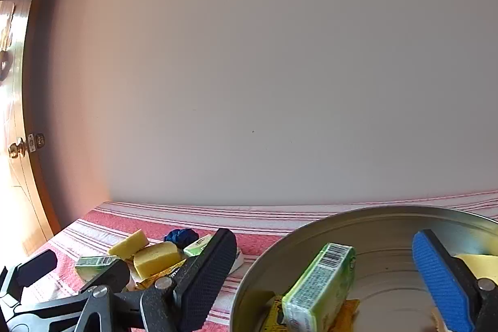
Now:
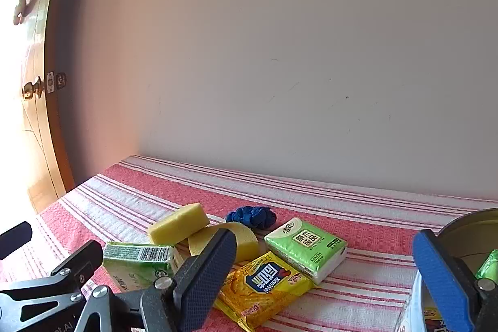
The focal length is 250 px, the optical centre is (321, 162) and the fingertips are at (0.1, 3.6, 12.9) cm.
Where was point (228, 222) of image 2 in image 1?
[163, 242]
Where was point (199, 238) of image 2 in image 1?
[141, 255]
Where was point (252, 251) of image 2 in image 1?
[173, 260]
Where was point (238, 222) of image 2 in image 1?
[169, 241]
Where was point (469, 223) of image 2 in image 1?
[338, 225]
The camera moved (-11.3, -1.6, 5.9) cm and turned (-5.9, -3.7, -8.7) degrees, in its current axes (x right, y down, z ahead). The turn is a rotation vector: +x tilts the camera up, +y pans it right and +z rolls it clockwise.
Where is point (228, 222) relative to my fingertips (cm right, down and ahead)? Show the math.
Match in image 1: (163, 242)
Lens distortion: too large to triangulate
Estimated depth ≈ 25.1 cm
Right of the camera ≈ -9.9 cm
Down from the camera ≈ 6.4 cm
From the fingertips = (right, down, depth) − fingertips = (-9.9, 6.4, 25.1) − (0.1, 3.6, 12.9) = (-10.0, 2.8, 12.2) cm
Is that point where the fingertips would close? no
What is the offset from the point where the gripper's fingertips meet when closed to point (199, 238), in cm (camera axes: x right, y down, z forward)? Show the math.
Match in image 1: (141, 255)
Lens distortion: too large to triangulate
Estimated depth ≈ 20.9 cm
Right of the camera ≈ -11.6 cm
Down from the camera ≈ 7.2 cm
From the fingertips = (right, down, depth) − fingertips = (-11.6, 7.2, 20.9) − (0.1, 3.6, 12.9) = (-11.7, 3.6, 8.0) cm
Is that point where the fingertips would close? no
